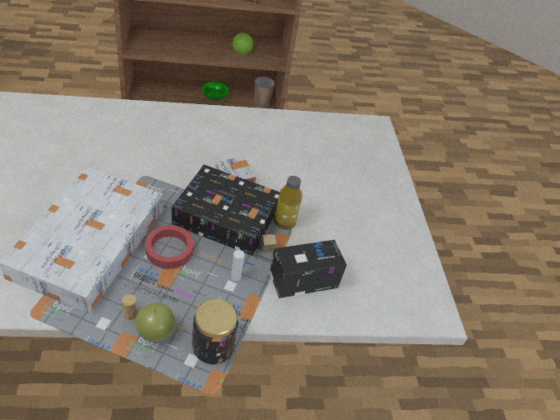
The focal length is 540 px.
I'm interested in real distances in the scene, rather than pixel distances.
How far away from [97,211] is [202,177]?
0.811 ft

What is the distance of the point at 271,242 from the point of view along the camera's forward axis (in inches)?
46.64

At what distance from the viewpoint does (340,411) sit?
5.338ft

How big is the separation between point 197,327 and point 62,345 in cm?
90.0

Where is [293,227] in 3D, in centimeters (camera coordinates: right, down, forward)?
(3.1, 3.9, 126.1)

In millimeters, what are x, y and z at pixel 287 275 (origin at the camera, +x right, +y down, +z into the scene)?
(13, 128, 1065)

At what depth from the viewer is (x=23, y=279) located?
102.7cm

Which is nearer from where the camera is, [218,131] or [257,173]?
[257,173]

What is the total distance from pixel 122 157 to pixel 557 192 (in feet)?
6.522

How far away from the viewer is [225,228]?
45.60 inches

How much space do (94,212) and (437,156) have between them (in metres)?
1.822

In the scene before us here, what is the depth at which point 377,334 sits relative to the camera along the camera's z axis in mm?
1096

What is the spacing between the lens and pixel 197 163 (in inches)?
53.86

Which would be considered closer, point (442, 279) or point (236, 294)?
point (236, 294)

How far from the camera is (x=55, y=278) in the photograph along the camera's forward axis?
3.306ft

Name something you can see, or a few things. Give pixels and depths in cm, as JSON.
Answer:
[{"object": "bottle", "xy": [288, 204], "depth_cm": 119.5}, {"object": "box", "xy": [307, 268], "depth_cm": 107.9}]

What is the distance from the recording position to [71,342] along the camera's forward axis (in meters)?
1.647

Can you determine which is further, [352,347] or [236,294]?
[352,347]
